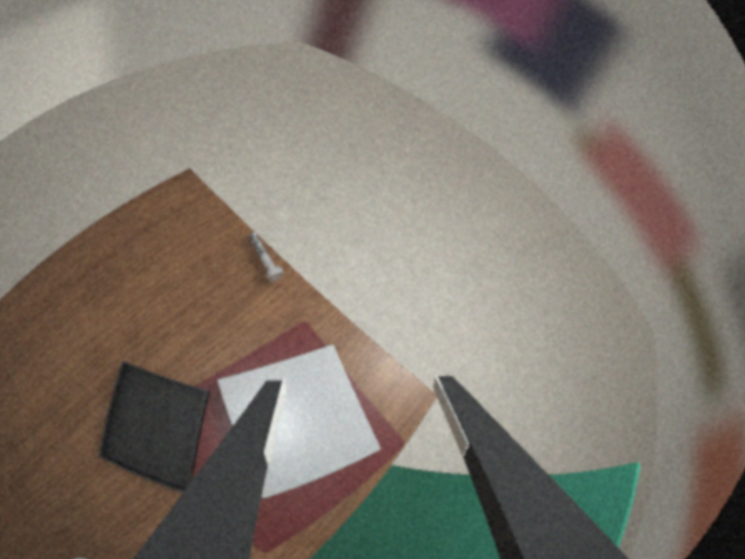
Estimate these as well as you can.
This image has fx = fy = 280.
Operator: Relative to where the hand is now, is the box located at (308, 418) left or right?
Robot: Going by the photo, left.
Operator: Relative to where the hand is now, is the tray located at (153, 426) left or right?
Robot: Going by the photo, left.
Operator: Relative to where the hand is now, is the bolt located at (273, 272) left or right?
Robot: Going by the photo, left.
